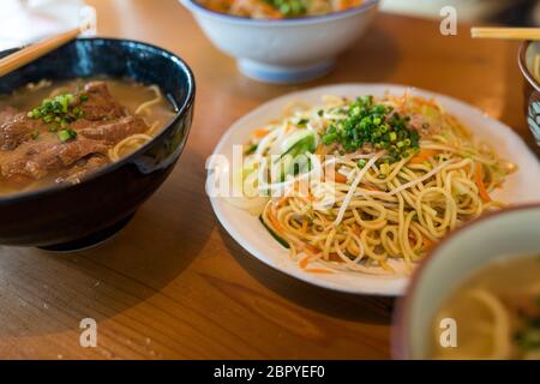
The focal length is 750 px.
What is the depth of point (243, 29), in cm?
67.3
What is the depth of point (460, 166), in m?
0.566
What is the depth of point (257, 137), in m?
0.631
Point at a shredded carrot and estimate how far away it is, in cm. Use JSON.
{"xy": [481, 183], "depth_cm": 56.6}
